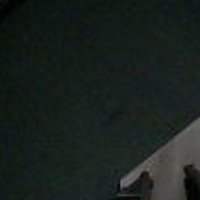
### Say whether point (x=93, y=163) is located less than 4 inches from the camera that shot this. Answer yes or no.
no

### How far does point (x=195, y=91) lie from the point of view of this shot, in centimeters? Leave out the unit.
22.3

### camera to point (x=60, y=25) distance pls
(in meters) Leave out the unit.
0.237

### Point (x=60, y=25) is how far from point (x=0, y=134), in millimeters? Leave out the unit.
76

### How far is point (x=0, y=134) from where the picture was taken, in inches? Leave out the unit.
8.2

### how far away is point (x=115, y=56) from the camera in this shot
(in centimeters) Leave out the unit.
23.0

